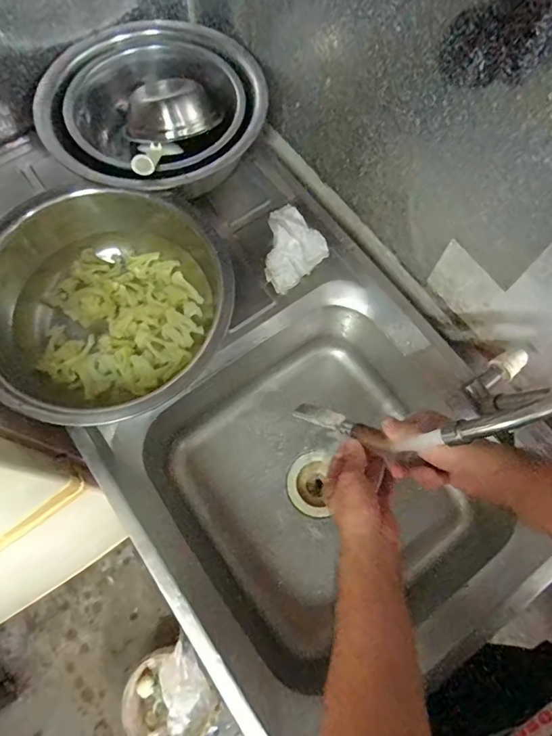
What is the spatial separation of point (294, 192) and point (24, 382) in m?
0.501

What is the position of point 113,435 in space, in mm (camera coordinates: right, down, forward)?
(-224, 93, 630)

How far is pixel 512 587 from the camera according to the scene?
64.7 centimetres

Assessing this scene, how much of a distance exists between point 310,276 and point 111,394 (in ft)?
1.125

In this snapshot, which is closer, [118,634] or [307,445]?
[307,445]

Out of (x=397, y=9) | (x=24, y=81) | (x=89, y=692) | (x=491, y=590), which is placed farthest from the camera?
(x=89, y=692)

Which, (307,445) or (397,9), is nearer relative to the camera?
(397,9)

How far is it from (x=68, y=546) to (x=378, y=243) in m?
1.155

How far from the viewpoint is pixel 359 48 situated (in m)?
0.533

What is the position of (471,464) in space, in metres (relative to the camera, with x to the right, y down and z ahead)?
(0.186, 0.092, 0.437)

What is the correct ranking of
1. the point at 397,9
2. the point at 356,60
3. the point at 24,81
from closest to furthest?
the point at 397,9 → the point at 356,60 → the point at 24,81

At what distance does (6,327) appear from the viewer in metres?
0.607

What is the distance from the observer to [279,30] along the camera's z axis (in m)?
0.642

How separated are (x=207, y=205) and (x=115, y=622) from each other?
3.802ft

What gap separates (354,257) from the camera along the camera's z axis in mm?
725

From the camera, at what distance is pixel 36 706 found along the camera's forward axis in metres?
1.215

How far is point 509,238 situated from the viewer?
19.79 inches

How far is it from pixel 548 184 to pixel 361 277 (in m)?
0.313

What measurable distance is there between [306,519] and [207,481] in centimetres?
17.6

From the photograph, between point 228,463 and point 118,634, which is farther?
point 118,634

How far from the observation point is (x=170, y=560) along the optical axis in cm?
57.5

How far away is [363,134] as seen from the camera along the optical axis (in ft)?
2.008

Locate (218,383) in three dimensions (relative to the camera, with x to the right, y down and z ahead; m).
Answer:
(-0.101, 0.028, 0.809)
